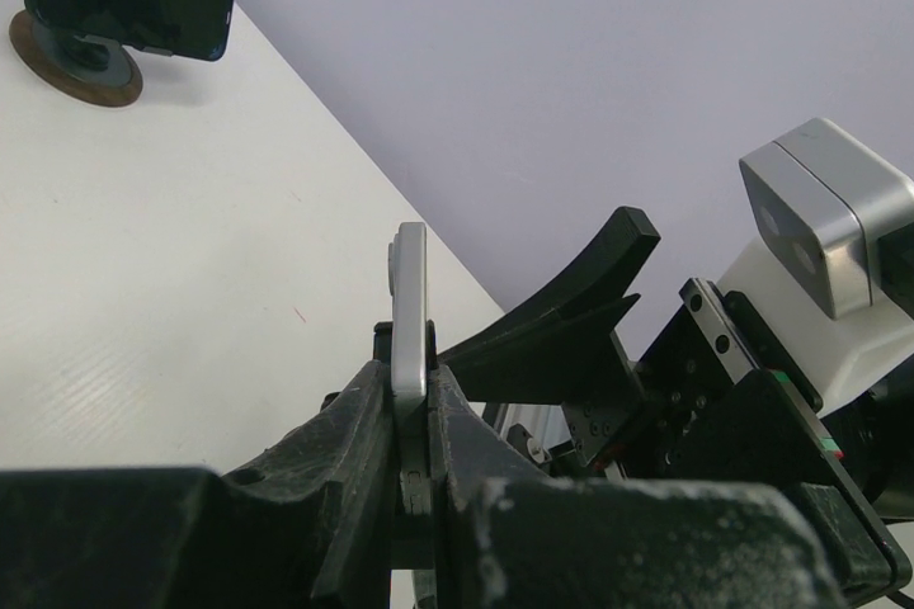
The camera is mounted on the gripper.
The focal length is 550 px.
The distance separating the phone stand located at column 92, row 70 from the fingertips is 440 mm.
